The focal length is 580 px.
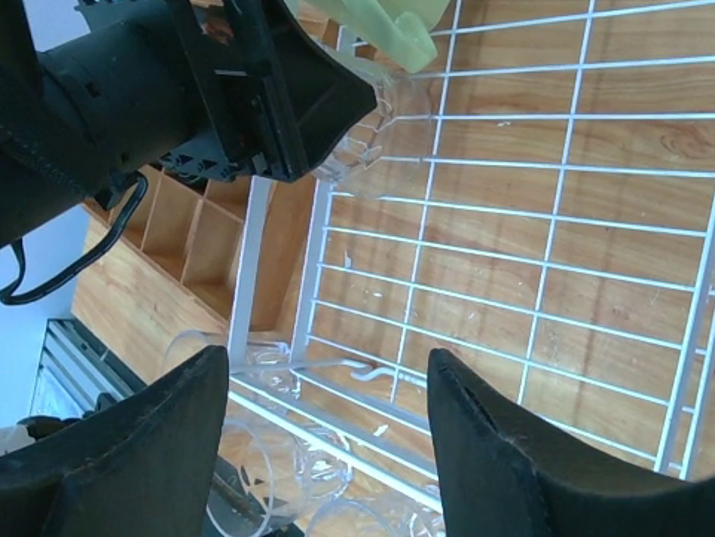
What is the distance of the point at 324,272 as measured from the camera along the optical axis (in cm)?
48.1

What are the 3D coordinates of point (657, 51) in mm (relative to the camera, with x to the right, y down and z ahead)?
(166, -120, 324)

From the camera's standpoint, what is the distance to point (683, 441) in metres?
0.297

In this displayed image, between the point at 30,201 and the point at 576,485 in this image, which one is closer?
the point at 576,485

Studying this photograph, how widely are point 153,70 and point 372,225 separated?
241 mm

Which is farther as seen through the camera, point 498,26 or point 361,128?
point 498,26

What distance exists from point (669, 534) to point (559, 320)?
0.317 metres

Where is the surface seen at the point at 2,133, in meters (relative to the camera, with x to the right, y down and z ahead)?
(-0.110, -0.042, 0.178)

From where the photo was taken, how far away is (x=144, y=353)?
66.6 centimetres

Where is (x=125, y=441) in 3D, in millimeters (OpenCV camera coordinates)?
(-35, 26, 85)

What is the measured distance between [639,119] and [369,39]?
0.158 m

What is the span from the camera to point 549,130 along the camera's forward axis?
362 mm

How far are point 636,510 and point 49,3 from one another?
0.871m

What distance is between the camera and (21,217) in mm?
207

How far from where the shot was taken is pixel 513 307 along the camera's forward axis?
0.366 m

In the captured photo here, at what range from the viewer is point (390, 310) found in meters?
0.433

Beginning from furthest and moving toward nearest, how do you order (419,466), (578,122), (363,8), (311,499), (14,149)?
(311,499) → (578,122) → (363,8) → (419,466) → (14,149)

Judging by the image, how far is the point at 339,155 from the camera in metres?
0.335

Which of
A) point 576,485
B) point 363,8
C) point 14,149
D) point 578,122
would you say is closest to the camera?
point 576,485

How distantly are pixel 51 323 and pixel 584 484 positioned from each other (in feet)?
3.040

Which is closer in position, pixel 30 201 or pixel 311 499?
pixel 30 201

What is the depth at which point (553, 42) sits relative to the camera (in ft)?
1.195

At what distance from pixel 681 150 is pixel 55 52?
11.94 inches
